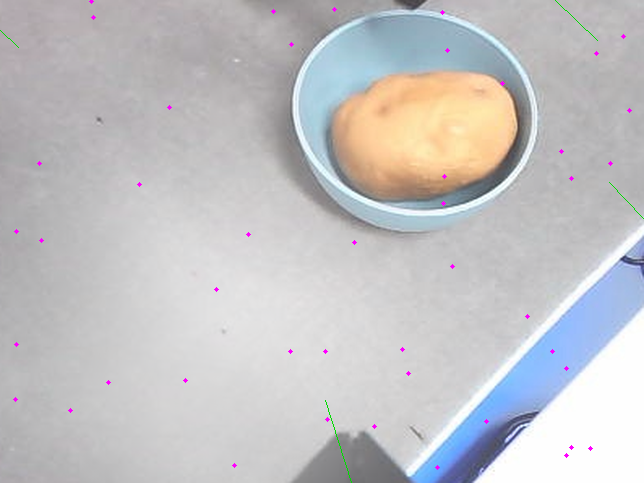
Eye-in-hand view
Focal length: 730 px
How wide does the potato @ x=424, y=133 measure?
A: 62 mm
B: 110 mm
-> A: 62 mm
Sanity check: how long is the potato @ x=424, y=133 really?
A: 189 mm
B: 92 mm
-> B: 92 mm
